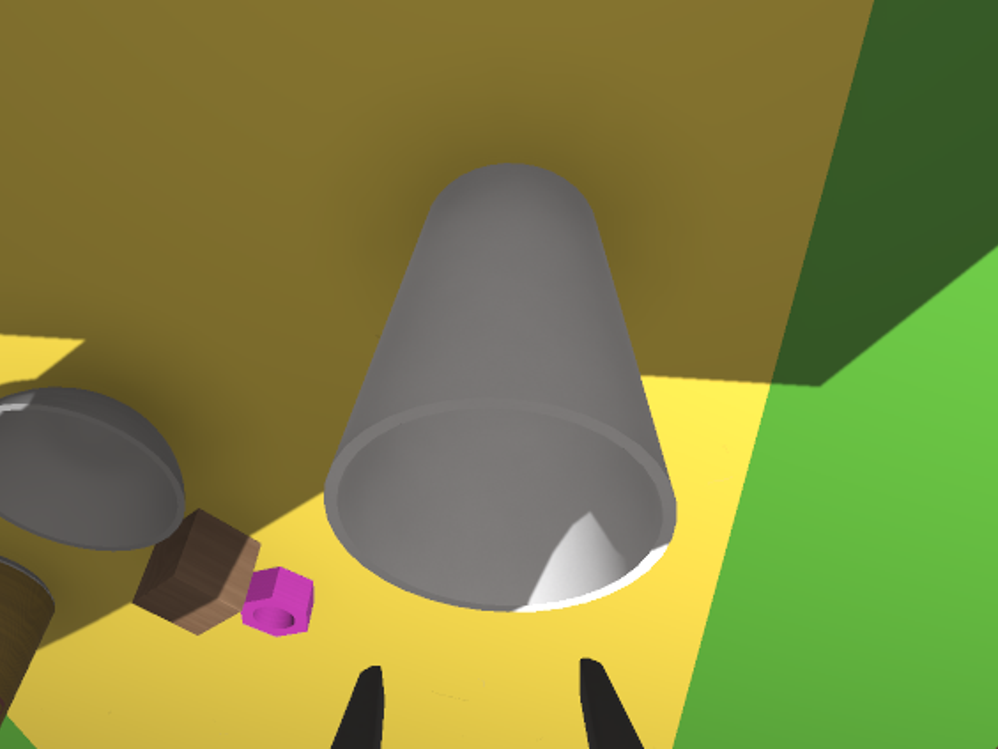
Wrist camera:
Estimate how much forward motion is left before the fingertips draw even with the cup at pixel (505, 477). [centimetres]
10.5 centimetres
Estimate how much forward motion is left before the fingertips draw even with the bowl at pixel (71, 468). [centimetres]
20.9 centimetres
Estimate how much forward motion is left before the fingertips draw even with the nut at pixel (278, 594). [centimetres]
21.6 centimetres
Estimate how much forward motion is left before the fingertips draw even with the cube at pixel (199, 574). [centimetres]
19.3 centimetres
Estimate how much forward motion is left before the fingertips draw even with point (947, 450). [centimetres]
17.6 centimetres
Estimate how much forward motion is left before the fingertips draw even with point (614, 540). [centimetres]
7.4 centimetres
